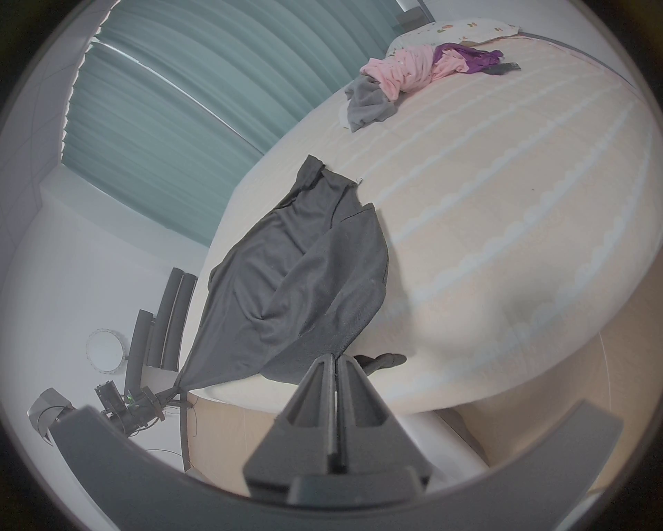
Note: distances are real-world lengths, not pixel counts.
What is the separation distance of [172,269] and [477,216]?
2708 millimetres

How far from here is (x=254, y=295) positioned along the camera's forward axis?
339 millimetres

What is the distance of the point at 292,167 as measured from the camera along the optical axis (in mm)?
554

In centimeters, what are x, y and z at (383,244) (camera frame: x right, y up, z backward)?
(5.9, 2.4, -19.8)

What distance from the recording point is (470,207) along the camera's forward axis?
0.526 feet

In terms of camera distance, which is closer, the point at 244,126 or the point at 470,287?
the point at 470,287

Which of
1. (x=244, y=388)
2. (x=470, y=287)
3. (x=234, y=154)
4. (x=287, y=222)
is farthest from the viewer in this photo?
(x=234, y=154)

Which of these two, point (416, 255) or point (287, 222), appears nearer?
point (416, 255)

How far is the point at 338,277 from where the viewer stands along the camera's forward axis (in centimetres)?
21.7

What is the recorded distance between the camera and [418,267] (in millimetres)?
176

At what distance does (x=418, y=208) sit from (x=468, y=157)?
10.6 cm

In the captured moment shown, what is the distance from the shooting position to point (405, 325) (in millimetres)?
160

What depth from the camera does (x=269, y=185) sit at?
63.2 cm

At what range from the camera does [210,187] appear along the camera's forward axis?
1.61 metres

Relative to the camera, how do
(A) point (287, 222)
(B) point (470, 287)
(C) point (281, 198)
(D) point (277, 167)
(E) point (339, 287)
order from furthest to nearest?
(D) point (277, 167), (C) point (281, 198), (A) point (287, 222), (E) point (339, 287), (B) point (470, 287)

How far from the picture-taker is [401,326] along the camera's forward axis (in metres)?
0.16

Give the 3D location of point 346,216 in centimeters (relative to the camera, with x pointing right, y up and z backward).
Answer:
(2.4, 7.7, -27.6)

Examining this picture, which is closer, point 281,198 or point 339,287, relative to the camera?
point 339,287

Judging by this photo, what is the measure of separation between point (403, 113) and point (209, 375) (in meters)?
0.73

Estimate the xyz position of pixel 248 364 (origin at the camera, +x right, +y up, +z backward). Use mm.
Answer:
(-143, -171, -267)

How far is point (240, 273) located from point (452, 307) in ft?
1.47

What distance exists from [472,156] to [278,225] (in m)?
0.39

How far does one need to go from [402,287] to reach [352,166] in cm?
26.9
